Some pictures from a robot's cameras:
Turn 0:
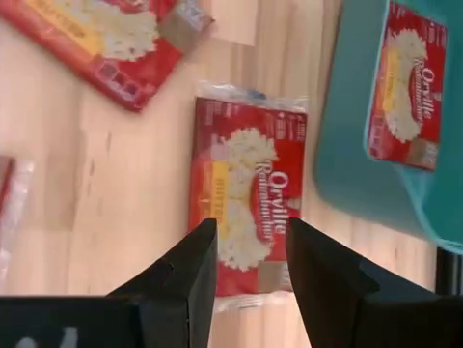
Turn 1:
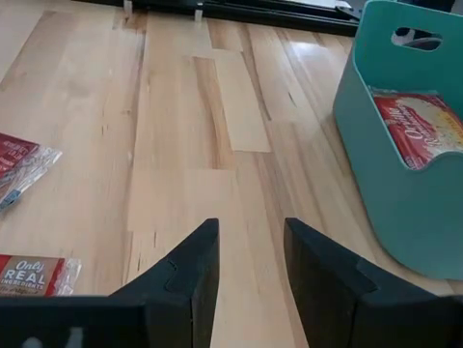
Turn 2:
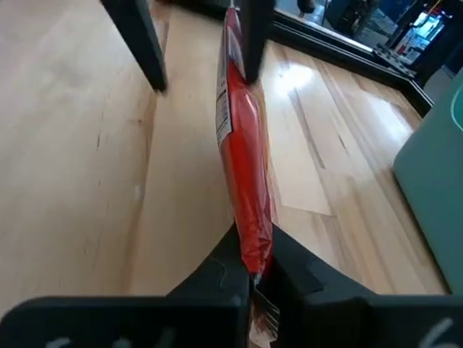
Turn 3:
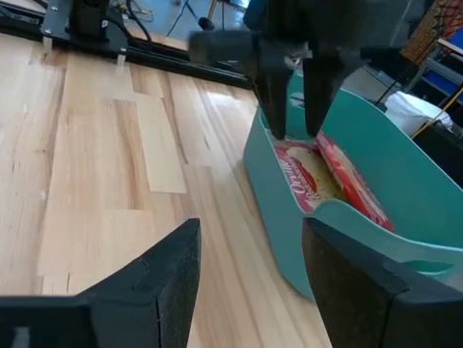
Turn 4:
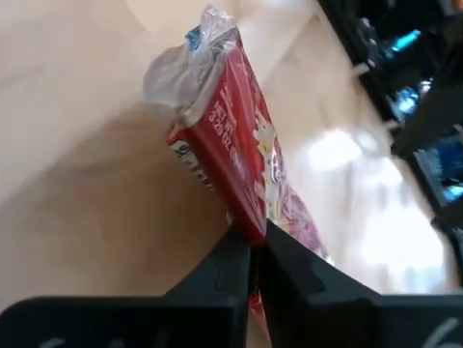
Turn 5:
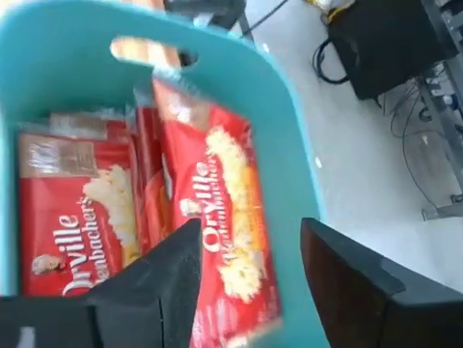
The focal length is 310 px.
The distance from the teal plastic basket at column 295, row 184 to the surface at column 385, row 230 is 1.862 m.
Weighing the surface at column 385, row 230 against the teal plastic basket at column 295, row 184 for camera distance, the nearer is the teal plastic basket at column 295, row 184.
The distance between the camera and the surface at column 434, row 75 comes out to 2.129 m.
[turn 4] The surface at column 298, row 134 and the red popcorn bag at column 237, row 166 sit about 0.180 m from each other.
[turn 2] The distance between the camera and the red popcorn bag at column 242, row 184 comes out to 0.092 m.
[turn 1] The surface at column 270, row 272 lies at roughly 0.231 m from the camera.
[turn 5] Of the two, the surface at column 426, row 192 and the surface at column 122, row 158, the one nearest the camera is the surface at column 122, row 158.
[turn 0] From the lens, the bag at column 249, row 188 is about 0.257 m away.
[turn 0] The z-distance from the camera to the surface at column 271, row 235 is 0.264 m.
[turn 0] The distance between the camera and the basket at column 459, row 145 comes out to 0.333 m.
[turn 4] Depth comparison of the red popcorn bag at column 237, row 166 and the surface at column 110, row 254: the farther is the surface at column 110, row 254.
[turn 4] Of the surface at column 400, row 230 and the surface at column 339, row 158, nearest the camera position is the surface at column 339, row 158.
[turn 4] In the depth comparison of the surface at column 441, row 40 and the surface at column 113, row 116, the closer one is the surface at column 113, row 116.
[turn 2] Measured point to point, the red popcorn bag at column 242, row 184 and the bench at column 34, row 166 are 0.124 m apart.
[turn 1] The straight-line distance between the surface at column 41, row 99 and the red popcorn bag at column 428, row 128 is 0.384 m.
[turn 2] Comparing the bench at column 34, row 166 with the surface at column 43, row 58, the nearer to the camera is the bench at column 34, row 166.
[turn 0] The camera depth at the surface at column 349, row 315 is 0.063 m.
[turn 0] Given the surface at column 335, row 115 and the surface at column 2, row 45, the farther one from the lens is the surface at column 335, row 115.
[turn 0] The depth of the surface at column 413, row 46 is 0.327 m.
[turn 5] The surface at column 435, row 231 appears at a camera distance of 2.190 m.
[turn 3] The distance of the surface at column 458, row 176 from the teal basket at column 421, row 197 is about 1.937 m.
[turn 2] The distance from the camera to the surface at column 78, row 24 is 0.269 m.
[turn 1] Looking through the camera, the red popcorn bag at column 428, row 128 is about 0.313 m away.
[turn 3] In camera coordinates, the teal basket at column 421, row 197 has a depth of 0.357 m.
